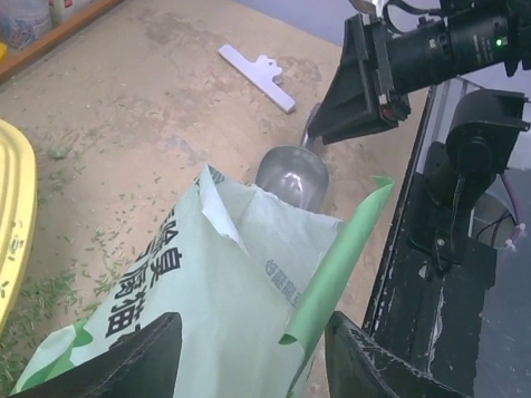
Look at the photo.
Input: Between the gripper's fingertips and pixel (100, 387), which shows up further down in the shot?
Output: pixel (100, 387)
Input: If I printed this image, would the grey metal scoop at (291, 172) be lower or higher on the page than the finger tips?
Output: higher
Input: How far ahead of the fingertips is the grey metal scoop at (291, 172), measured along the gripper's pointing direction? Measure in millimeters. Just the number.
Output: 306
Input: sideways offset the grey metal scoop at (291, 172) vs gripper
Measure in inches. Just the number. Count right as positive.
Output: +1.1
